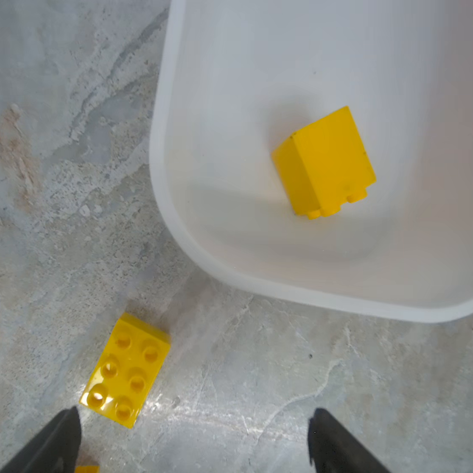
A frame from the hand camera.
L/R offset to the white tub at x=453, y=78 from the tips in mm?
right: 149
Is the yellow brick at x=320, y=160 on the gripper's right or left side?
right
Distance from the jaw tips to the white tub along the approach axis in mm? Digits only.
124
Given the gripper's current pointing direction, how far ahead of the fingertips is the yellow brick at x=320, y=160 in mm? Digits only.
85
To center the gripper's aim on the yellow brick at x=320, y=160, which vertical direction in the camera picture?
up
